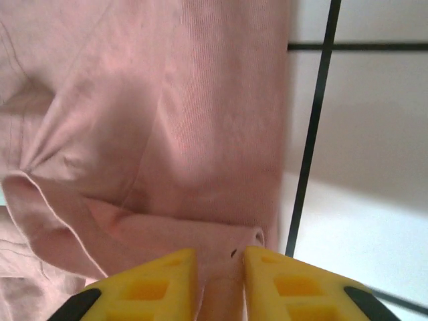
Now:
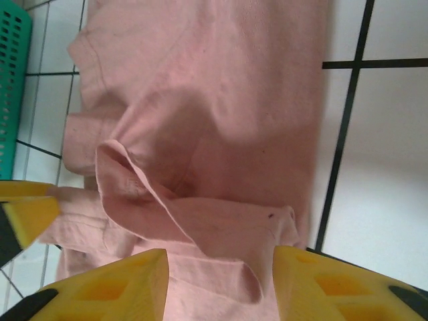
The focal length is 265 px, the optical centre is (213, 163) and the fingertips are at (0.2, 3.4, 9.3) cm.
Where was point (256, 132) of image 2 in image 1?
[213, 136]
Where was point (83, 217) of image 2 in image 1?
[5, 243]
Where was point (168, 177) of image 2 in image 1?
[114, 185]
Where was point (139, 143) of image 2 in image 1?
[74, 144]
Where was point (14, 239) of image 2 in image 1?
out of view
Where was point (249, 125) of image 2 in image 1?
[204, 127]
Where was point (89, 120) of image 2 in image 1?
[5, 117]
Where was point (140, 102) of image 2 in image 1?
[67, 93]
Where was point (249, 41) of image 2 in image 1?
[197, 17]
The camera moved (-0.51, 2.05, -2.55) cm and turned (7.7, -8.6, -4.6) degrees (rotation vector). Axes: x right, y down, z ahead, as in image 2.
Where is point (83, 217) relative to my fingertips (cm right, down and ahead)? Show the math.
Match in image 1: (5, 243)
Lens distortion: small
Corrected for the turn = (5, 243) rotated by (-7.7, 8.6, 4.6) degrees = (49, 259)
Shift in y = 259 − 217 = 42 px
Pixels from centre = 259 − 163 = 96 px
Depth = (focal length × move down − pixels from centre × move ahead) / shift = (265 × 2.05 − 96 × (-2.55)) / 42 = (543.25 − (-244.8)) / 42 = 788.05 / 42 = 18.8 cm
Right of the camera = (x − centre x) × depth / focal length = (83 − 213) × 18.8 / 265 = -9.2 cm
Down from the camera = (y − centre y) × depth / focal length = (217 − 163) × 18.8 / 265 = 3.8 cm
From the fingertips = (right, down, depth) − fingertips = (-9.2, 3.8, 18.8) − (0.2, 3.4, 9.3) = (-9.4, 0.4, 9.5) cm
Between the fingers? no
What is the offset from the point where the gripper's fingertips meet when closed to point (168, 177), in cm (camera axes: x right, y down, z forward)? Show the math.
Match in image 1: (114, 185)
Lens distortion: small
Corrected for the turn = (114, 185) rotated by (-7.7, 8.6, 4.6) degrees = (153, 213)
Shift in y = 213 − 177 = 36 px
Pixels from centre = 213 − 163 = 50 px
Depth = (focal length × move down − pixels from centre × move ahead) / shift = (265 × 2.05 − 50 × (-2.55)) / 36 = (543.25 − (-127.5)) / 36 = 670.75 / 36 = 18.6 cm
Right of the camera = (x − centre x) × depth / focal length = (168 − 213) × 18.6 / 265 = -3.2 cm
Down from the camera = (y − centre y) × depth / focal length = (177 − 163) × 18.6 / 265 = 1.0 cm
From the fingertips = (right, down, depth) − fingertips = (-3.2, 1.0, 18.6) − (0.2, 3.4, 9.3) = (-3.4, -2.4, 9.3) cm
Between the fingers? no
